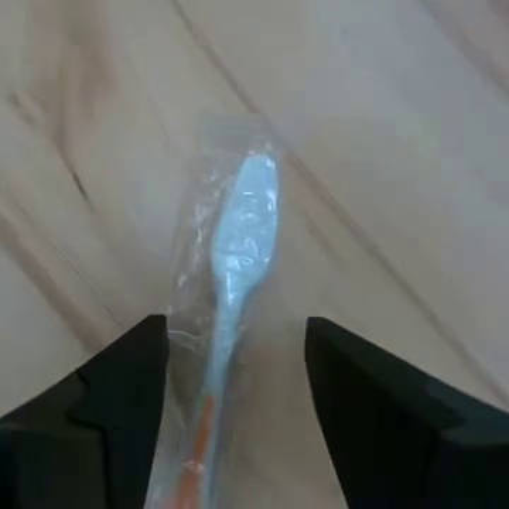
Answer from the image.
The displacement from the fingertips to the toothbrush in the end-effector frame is 2 millimetres to the right, 18 millimetres up and 13 millimetres forward.
